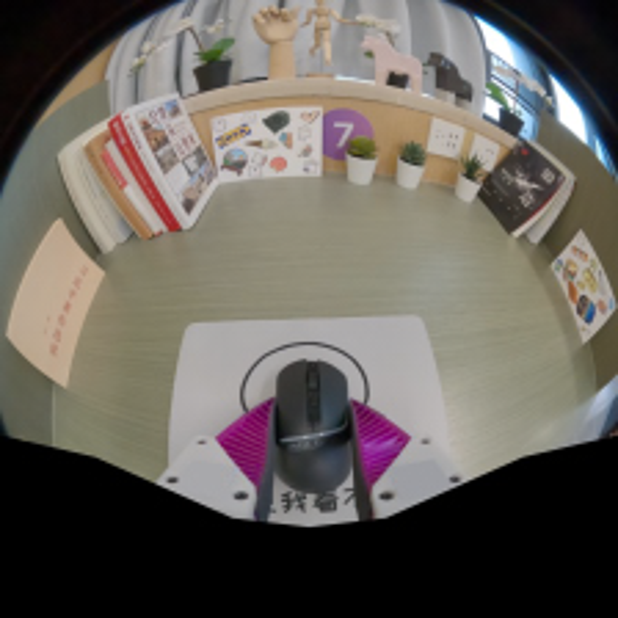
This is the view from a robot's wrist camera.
Query: which of the spot at pixel (451, 299) and the spot at pixel (313, 445) does the camera see from farther away
Result: spot at pixel (451, 299)
Query: Find the distance between the spot at pixel (117, 398) and the camera. I need it in cm.
Result: 18.7
Query: How far into the scene is the spot at pixel (183, 307), counting from the camera (cm)?
Result: 25.3
Query: What is the Euclidean distance between the spot at pixel (451, 299) and the spot at pixel (313, 445) (cm)?
Result: 23.6
